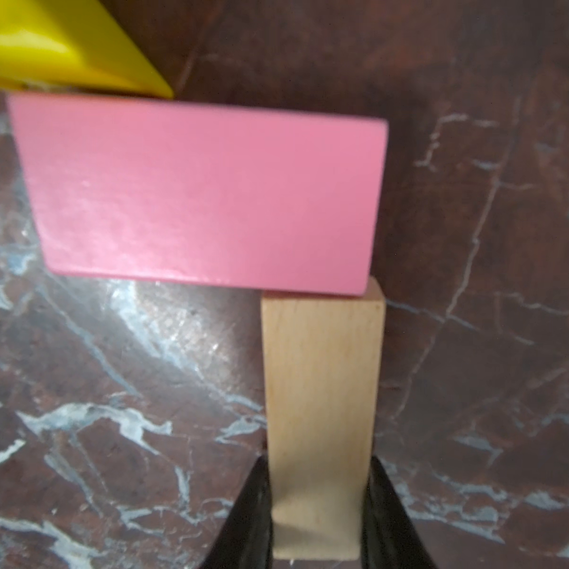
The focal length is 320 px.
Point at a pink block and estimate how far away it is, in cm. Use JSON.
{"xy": [203, 194], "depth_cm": 5.5}
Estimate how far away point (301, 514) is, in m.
0.084
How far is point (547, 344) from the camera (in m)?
0.083
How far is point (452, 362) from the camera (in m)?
0.085
